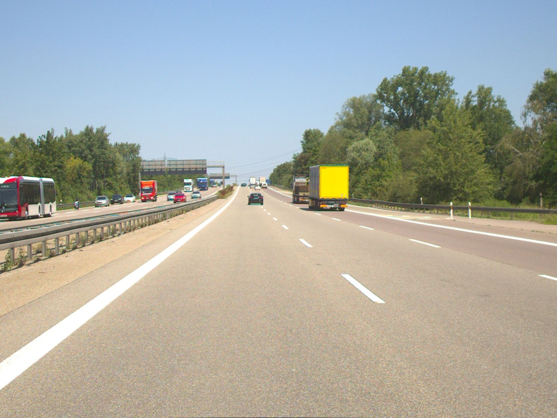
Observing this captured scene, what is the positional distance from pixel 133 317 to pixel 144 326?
106 centimetres

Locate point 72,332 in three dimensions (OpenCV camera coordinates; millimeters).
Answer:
(-2318, 1380, 13382)

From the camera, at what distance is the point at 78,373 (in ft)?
33.5

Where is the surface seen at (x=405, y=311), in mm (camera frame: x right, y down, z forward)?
(1662, 1336, 15711)

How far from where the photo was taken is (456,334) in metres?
13.1

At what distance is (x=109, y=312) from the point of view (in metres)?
15.2

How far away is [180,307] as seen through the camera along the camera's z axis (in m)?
16.0

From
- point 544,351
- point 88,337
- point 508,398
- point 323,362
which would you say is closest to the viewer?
point 508,398

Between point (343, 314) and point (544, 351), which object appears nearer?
point (544, 351)

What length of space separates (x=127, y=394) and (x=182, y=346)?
8.65 feet

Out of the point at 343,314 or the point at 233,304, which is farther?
the point at 233,304

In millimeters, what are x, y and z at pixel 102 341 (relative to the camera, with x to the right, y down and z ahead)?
(-1823, 1360, 12304)

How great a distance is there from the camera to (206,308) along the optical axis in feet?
52.4

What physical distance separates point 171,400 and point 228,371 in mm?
1535

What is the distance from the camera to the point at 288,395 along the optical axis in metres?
9.12

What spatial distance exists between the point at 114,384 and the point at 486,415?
303 cm

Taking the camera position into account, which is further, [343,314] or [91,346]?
[343,314]

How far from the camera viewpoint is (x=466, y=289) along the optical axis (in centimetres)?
1949

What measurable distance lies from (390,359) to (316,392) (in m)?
2.01

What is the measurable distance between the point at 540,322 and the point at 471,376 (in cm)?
470

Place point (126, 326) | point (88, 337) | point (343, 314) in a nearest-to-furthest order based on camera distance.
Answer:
point (88, 337), point (126, 326), point (343, 314)

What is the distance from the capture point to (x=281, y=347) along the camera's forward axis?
1202cm

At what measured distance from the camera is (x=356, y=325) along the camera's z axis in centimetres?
1400
